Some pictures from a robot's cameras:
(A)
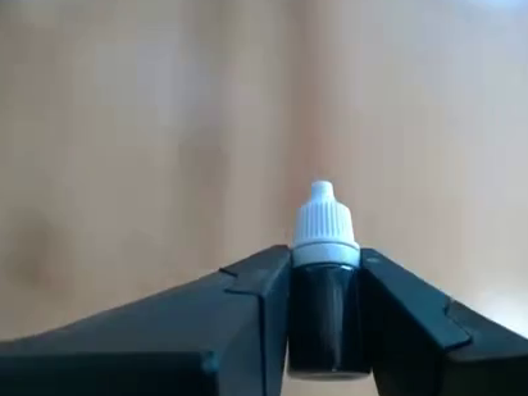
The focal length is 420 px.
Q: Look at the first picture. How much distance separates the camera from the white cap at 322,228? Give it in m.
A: 0.097 m
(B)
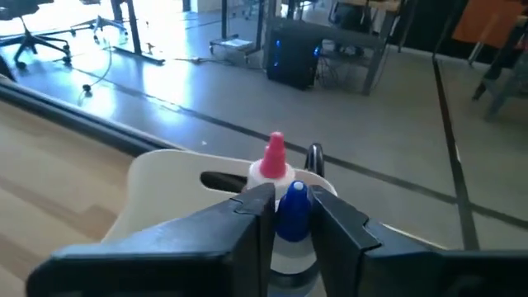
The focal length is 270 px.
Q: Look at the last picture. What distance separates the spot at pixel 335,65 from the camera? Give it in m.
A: 3.032 m
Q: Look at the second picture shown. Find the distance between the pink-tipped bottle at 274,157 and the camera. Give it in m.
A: 0.145 m
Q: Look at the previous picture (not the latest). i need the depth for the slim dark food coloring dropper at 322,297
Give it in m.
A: 0.090 m
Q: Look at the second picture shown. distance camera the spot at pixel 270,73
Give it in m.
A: 2.741 m
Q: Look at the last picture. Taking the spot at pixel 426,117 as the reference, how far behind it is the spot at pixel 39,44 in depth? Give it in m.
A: 0.414 m
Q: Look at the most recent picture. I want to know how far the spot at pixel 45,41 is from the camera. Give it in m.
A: 2.649 m
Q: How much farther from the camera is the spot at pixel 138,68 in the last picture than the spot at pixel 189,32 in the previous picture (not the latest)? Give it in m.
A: 2.472 m
